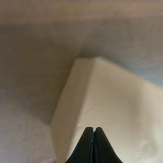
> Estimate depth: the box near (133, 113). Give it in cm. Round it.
Looks like 18 centimeters.
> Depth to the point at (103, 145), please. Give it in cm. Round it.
Approximately 7 centimeters.
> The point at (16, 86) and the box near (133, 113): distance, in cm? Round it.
They're about 18 centimeters apart.
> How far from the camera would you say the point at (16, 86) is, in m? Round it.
Roughly 0.25 meters from the viewpoint.
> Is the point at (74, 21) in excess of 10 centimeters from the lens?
yes
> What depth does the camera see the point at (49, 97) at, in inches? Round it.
Roughly 10 inches from the viewpoint.
